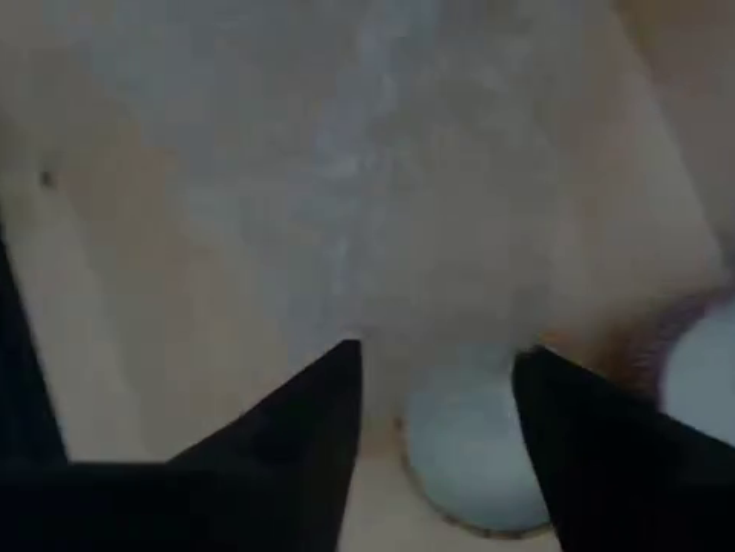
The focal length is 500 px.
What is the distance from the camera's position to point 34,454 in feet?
0.570

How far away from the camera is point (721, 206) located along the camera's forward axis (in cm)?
14.9

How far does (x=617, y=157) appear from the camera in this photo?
156mm

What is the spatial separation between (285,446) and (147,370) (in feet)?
0.417

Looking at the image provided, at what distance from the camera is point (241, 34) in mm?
184

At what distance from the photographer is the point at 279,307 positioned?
16.7 centimetres

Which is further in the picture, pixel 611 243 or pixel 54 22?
pixel 54 22

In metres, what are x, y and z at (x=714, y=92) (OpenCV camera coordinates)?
(0.111, -0.059, 0.153)

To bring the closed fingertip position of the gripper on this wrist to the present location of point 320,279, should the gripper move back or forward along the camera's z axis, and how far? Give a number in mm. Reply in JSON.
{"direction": "forward", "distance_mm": 57}

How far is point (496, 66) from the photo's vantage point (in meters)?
0.165

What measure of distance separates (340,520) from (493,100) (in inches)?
5.34

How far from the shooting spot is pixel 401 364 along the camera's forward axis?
15.9 centimetres

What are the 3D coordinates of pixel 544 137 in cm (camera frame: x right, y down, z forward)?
(5.8, -4.5, 16.0)

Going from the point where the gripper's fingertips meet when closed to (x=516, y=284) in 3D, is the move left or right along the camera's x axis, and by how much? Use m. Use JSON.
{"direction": "right", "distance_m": 0.032}

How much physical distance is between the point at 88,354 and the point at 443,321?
0.405 feet

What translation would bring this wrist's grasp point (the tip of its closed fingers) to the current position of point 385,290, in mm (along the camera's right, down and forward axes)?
(-9, -14, 53)

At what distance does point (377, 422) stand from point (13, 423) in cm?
12.8

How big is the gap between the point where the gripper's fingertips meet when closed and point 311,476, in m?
0.048

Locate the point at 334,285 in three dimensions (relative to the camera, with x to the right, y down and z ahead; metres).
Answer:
(-0.011, 0.003, 0.165)

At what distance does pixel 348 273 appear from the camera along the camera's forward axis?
165 millimetres

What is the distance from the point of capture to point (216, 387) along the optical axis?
166mm

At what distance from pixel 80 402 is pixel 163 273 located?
52 millimetres

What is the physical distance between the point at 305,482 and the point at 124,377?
0.434 feet
